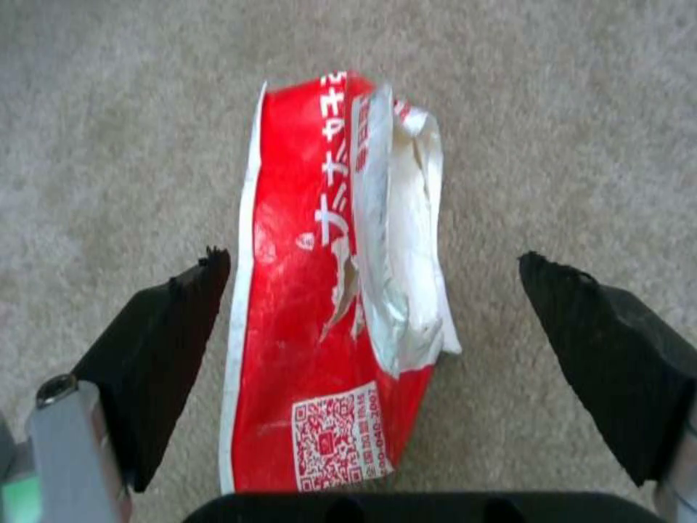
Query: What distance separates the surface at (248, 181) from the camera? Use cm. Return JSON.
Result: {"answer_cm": 17.5}
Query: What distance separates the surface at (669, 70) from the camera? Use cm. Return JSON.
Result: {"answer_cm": 21.0}
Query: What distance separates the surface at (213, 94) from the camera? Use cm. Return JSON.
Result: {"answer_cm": 21.7}
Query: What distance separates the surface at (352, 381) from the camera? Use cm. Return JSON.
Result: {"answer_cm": 13.1}
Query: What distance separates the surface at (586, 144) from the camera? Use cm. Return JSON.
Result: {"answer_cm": 19.5}
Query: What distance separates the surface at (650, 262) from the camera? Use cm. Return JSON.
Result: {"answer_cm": 17.2}
